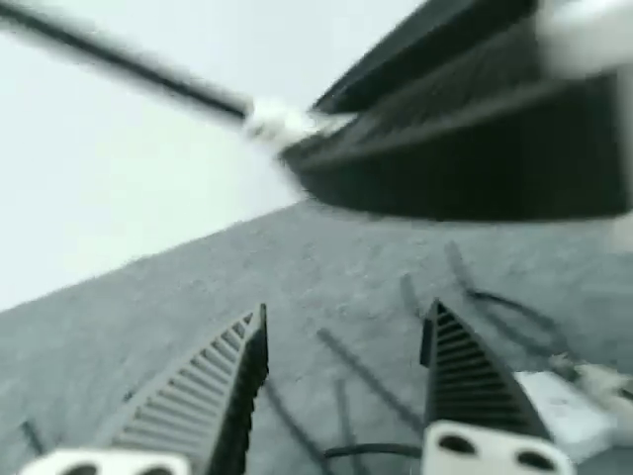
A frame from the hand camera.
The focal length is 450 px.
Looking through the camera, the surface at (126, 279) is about 18 inches away.
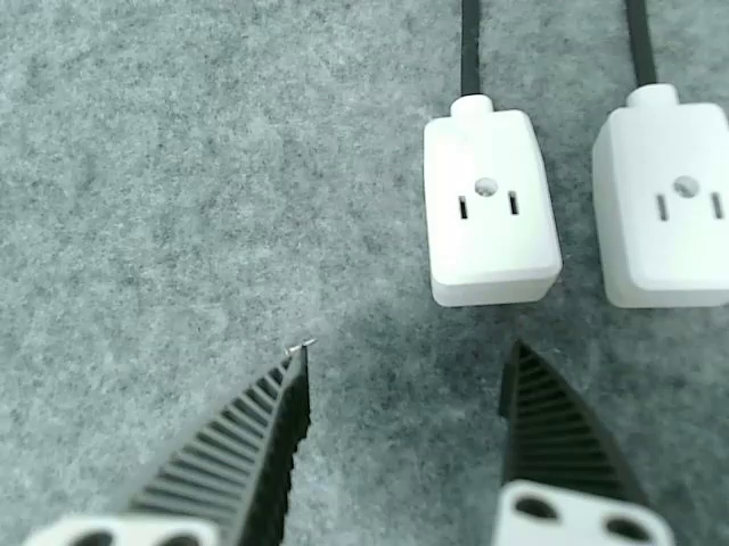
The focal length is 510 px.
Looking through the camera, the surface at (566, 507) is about 3 inches away.
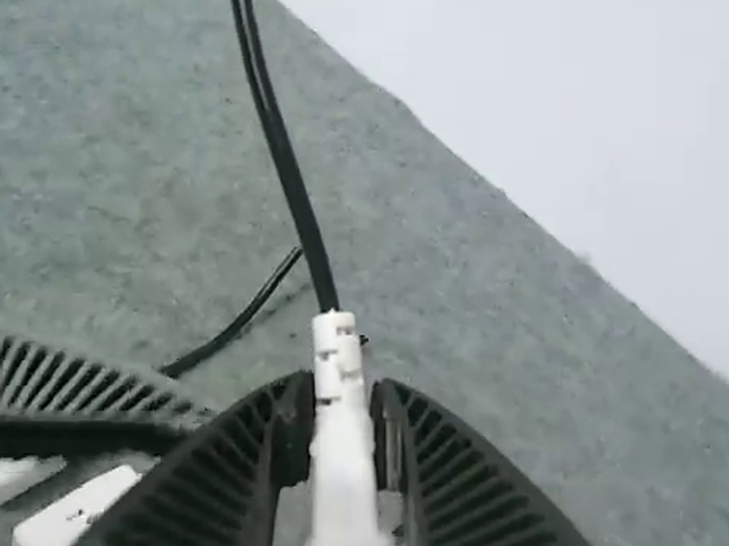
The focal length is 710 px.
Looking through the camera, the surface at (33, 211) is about 15 inches away.
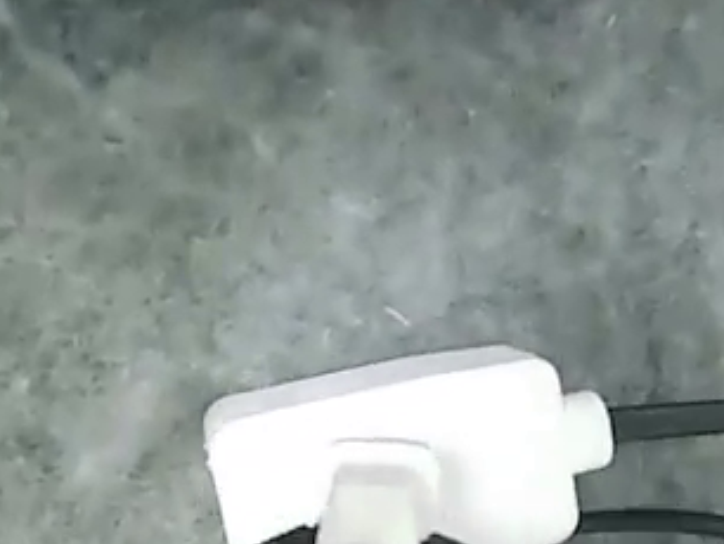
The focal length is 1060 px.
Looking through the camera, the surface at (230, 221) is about 6 inches away.
